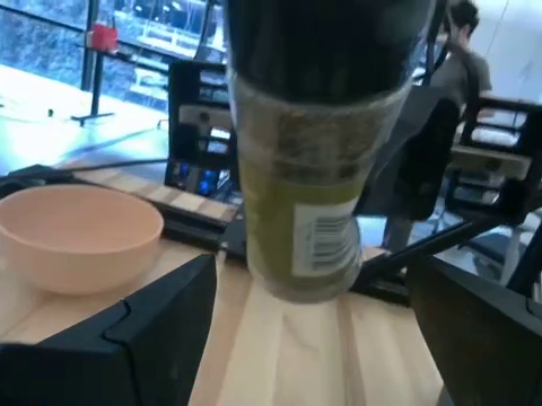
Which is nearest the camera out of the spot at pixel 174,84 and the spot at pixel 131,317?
the spot at pixel 131,317

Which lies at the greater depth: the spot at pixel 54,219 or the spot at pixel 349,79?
the spot at pixel 54,219

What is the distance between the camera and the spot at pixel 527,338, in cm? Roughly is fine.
6 cm

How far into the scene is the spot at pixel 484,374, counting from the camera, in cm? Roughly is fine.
7 cm

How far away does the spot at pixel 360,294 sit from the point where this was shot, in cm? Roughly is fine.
51 cm

